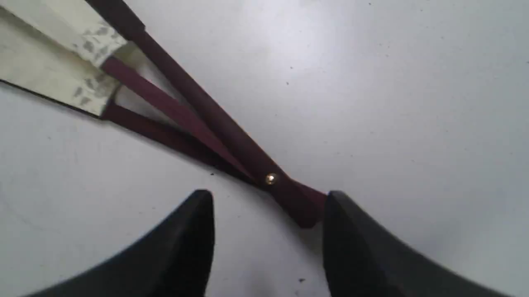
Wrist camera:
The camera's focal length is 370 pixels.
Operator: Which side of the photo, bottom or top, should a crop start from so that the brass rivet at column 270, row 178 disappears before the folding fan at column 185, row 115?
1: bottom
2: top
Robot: 1
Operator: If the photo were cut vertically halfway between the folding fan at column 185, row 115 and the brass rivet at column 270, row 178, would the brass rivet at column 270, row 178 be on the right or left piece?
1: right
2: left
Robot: 1
